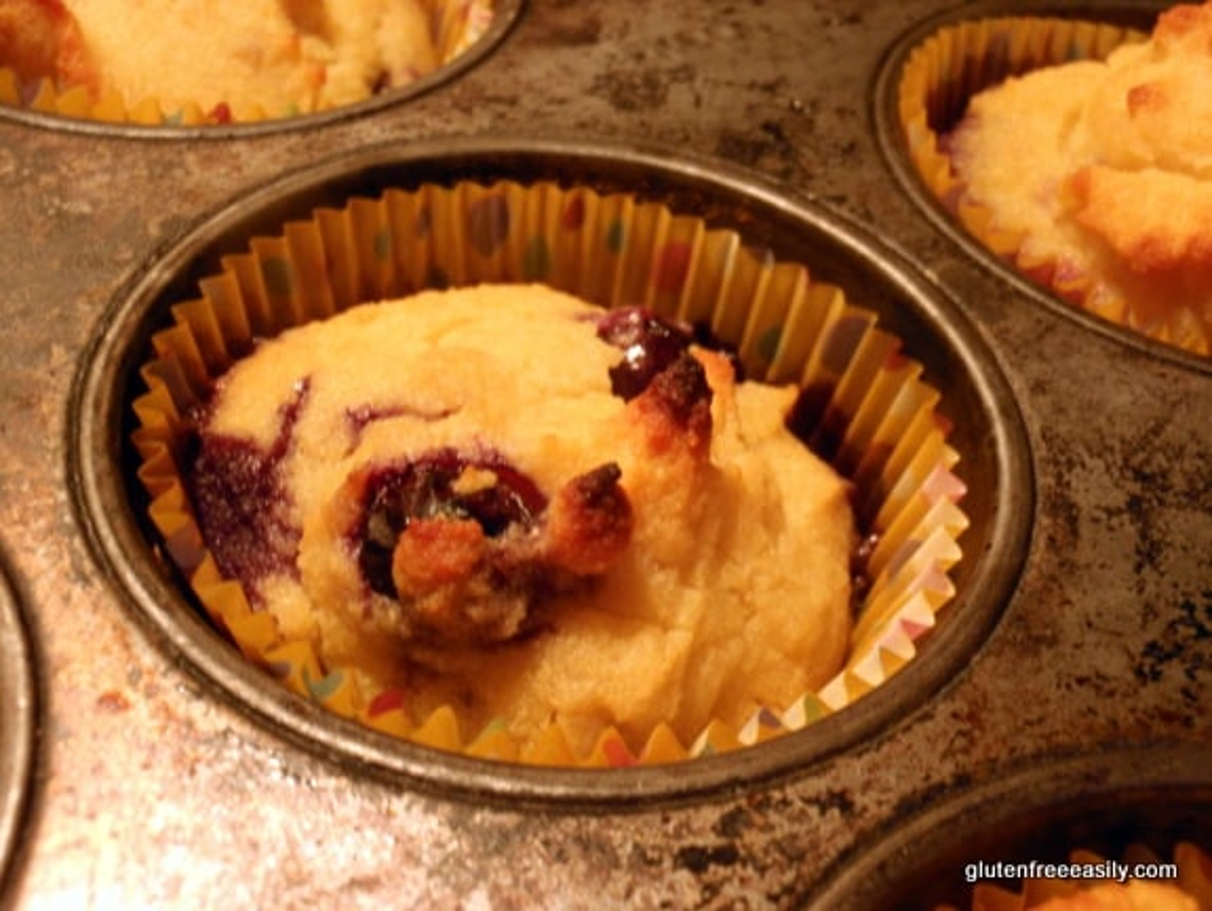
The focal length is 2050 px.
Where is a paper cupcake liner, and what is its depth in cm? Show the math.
Position in the image: (595, 270)
Opposite edges: (152, 340), (962, 486)
Span in the image = sqrt((962 - 152)^2 + (486 - 340)^2) = 823 px
Actual span: about 6.4 cm
Depth = focal length * actual span / span in the image = 2050 * 6.4 / 823 = 15.9 cm
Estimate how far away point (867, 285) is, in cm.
15.9
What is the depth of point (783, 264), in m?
0.162
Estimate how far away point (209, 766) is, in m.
0.123
